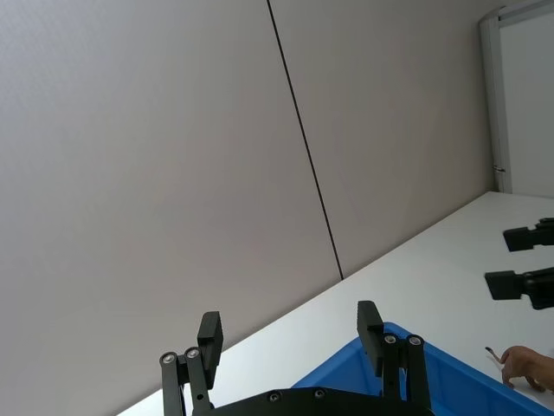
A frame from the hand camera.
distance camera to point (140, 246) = 44.7 cm.
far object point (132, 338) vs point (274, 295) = Point (274, 295).
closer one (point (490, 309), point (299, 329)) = Point (490, 309).
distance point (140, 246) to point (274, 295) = 22.4 cm.
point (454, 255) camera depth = 57.5 cm.
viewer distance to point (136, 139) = 42.5 cm.
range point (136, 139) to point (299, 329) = 35.1 cm.
